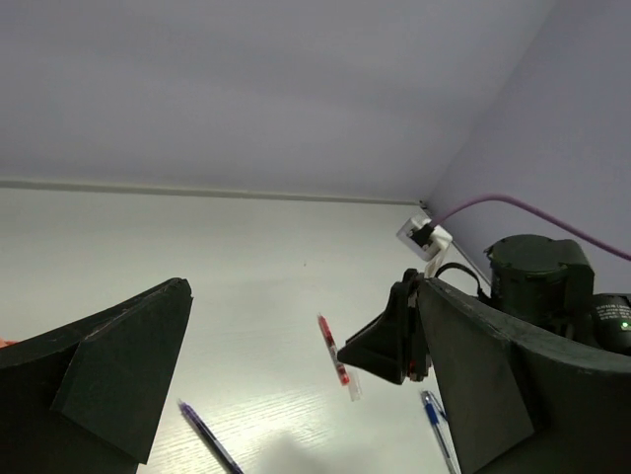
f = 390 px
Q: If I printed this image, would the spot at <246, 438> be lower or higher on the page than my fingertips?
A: Lower.
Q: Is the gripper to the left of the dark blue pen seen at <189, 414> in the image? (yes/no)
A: No.
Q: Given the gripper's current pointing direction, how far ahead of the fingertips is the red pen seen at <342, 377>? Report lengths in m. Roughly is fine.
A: 0.12 meters.
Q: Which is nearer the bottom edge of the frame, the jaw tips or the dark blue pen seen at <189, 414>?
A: The dark blue pen seen at <189, 414>.
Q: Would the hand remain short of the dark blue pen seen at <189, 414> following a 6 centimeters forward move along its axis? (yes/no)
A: No.
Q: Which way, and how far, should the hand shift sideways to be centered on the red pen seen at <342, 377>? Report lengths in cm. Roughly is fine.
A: Right: 4 centimeters.
